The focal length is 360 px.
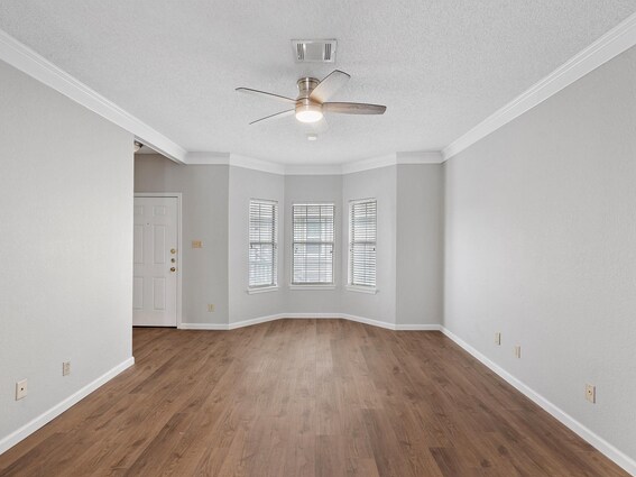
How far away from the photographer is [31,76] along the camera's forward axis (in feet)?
8.37

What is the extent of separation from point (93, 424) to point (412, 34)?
350cm

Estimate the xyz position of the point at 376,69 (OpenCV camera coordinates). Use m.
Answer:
(0.44, -1.27, 2.71)

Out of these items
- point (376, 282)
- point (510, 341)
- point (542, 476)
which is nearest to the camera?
point (542, 476)

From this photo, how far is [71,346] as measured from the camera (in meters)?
2.96

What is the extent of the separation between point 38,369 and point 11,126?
5.64 ft

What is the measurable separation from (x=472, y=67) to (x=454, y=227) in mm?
2599

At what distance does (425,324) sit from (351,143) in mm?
2909

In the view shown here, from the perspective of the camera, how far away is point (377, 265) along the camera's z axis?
5.82 m

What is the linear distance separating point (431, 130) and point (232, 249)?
3.27 metres

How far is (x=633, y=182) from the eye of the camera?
2.17 metres

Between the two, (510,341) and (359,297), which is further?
(359,297)

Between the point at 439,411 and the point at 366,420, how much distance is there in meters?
0.62

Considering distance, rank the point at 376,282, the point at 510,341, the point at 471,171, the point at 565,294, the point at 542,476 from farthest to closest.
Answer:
1. the point at 376,282
2. the point at 471,171
3. the point at 510,341
4. the point at 565,294
5. the point at 542,476

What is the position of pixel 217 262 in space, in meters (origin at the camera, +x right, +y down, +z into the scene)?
(-1.53, 0.36, 5.48)

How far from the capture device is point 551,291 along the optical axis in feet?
9.48

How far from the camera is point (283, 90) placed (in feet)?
10.2

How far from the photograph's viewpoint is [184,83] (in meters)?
2.96

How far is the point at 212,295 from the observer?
216 inches

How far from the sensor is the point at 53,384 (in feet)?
9.07

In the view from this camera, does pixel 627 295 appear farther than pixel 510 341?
No

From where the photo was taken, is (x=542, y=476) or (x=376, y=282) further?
(x=376, y=282)

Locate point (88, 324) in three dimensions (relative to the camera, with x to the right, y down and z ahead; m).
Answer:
(-2.03, 0.76, 3.18)
